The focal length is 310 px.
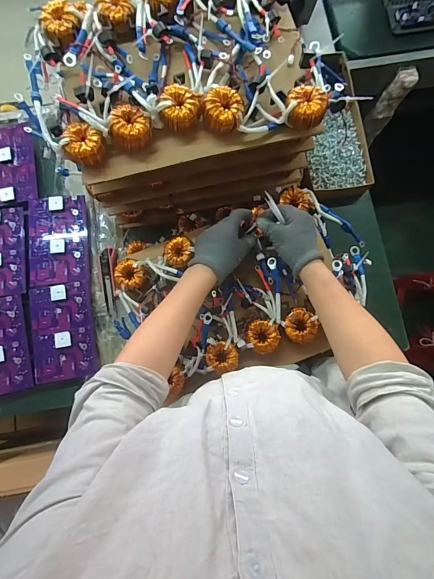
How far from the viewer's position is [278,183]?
2.091 ft

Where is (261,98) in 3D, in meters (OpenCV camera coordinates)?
(0.072, -0.305, 0.497)

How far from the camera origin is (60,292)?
0.66 meters

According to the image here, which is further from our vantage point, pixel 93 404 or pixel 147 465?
pixel 93 404

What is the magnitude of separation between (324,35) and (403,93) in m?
0.25

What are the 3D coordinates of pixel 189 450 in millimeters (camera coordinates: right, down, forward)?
(-25, 148, 286)

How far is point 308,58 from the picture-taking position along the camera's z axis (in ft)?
1.58

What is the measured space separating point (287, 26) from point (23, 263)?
0.69 meters

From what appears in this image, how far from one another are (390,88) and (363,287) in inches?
24.59

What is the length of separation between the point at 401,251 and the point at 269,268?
4.838ft

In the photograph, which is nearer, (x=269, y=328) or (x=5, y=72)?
(x=269, y=328)

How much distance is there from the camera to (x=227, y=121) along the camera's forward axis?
1.525 ft

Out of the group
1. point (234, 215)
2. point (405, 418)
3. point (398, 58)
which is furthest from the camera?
point (398, 58)

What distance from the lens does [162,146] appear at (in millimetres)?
496

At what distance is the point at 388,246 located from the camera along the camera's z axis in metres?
1.72

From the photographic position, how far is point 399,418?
33.0 cm

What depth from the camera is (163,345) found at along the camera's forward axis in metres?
0.42

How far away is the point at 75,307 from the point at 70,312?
0.53 inches

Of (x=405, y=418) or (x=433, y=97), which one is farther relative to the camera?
(x=433, y=97)

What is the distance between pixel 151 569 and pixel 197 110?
1.736 feet

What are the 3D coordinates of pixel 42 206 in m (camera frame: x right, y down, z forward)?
(-0.391, -0.185, 0.698)

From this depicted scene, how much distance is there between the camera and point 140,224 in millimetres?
698

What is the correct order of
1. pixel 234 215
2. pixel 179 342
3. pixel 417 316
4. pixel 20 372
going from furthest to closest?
pixel 417 316 → pixel 20 372 → pixel 234 215 → pixel 179 342
